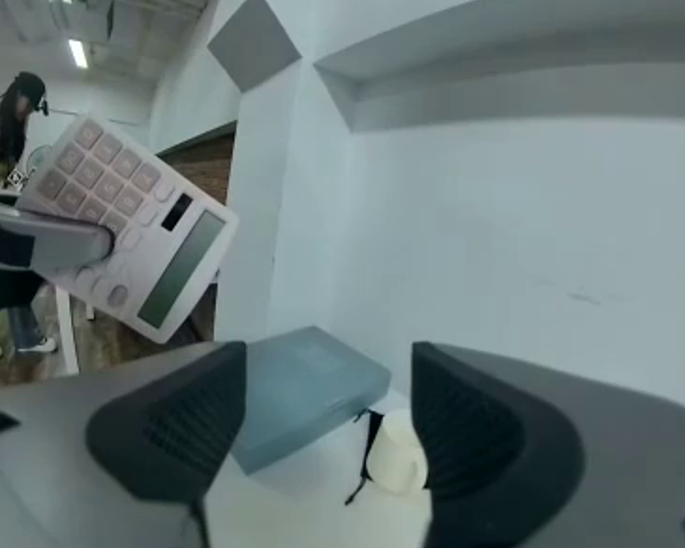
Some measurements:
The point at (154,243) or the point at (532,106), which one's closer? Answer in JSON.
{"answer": "point at (154,243)"}

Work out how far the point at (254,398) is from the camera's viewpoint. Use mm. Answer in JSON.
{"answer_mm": 439}

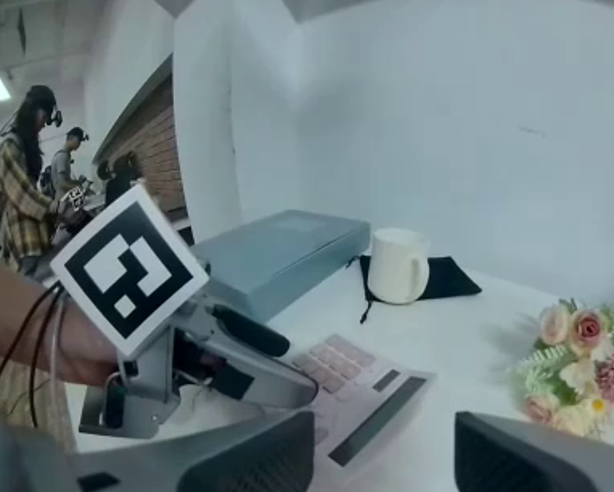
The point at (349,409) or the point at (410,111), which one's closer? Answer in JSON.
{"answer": "point at (349,409)"}

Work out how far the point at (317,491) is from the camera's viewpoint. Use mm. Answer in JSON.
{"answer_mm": 127}

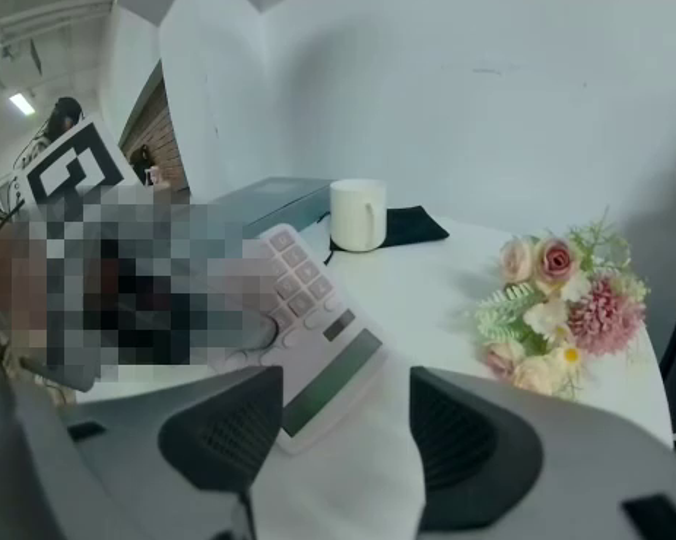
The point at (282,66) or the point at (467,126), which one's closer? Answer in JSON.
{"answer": "point at (467,126)"}

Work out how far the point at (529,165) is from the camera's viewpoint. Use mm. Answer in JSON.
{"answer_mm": 291}

